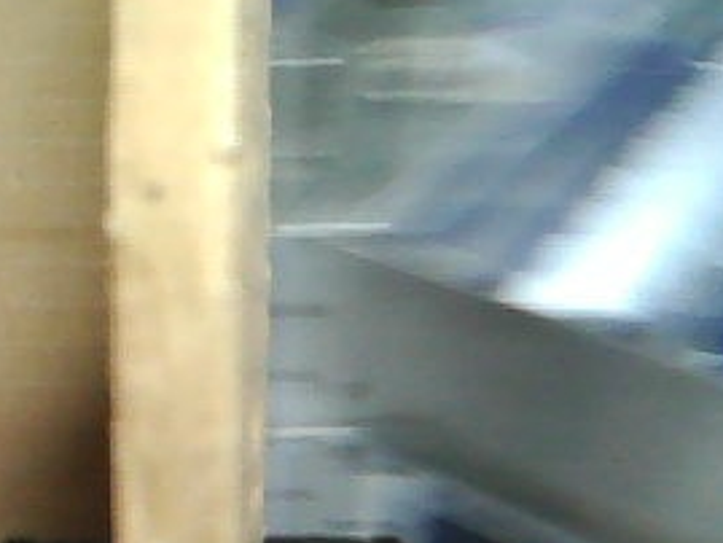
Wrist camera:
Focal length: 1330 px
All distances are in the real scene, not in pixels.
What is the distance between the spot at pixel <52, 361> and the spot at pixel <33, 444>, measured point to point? 17 millimeters
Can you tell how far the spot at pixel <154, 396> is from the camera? 77 millimeters
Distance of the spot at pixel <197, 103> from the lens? 77 millimeters
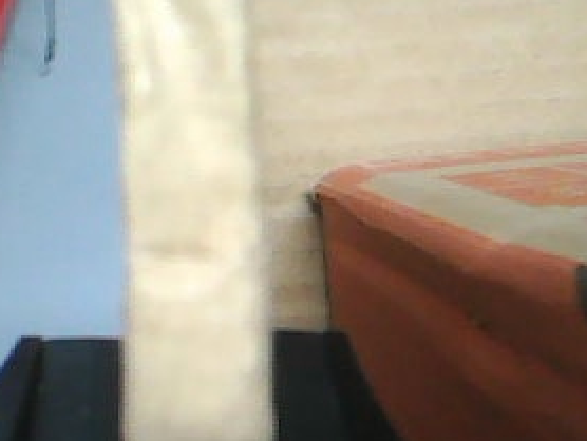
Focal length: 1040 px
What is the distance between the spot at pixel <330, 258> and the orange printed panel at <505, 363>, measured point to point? 92 millimeters
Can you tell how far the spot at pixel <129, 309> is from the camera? 78 millimeters
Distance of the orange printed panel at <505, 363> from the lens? 153 millimeters
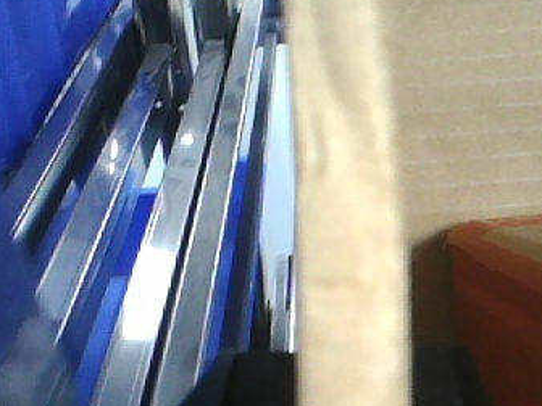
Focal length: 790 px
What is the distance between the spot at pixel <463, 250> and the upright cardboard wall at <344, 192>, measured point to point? 170 millimeters
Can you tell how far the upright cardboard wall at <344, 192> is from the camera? 74 millimeters
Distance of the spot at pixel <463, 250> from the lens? 235 millimeters
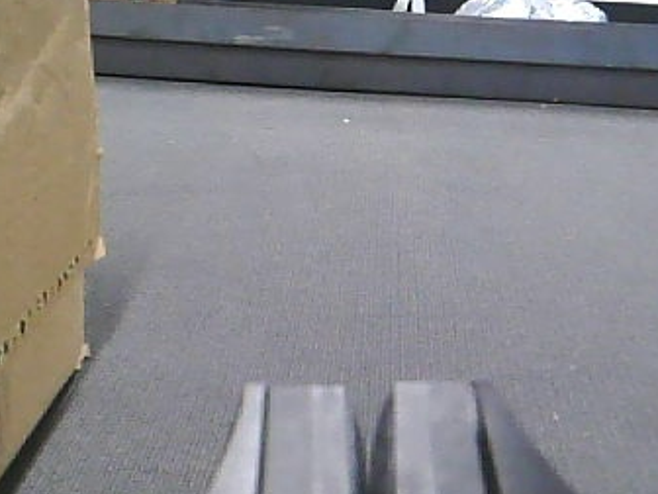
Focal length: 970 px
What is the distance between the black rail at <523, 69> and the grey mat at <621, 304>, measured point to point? 564 millimeters
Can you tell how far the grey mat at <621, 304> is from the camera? 539 millimeters
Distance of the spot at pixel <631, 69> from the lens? 1062 millimeters
